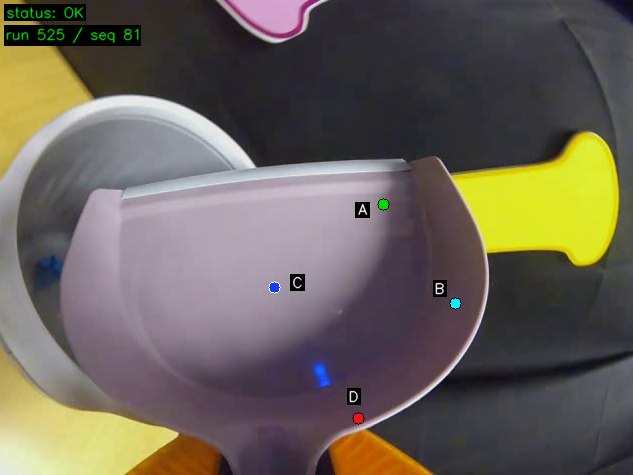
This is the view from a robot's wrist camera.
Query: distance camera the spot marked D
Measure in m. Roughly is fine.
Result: about 0.10 metres
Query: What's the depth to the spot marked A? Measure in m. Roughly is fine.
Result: about 0.17 metres
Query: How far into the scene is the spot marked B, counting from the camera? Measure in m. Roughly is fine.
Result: about 0.13 metres
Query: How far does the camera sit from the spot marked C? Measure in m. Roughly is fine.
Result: about 0.15 metres
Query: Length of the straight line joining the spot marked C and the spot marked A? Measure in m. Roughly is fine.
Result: about 0.08 metres
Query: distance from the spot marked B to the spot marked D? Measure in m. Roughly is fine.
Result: about 0.07 metres
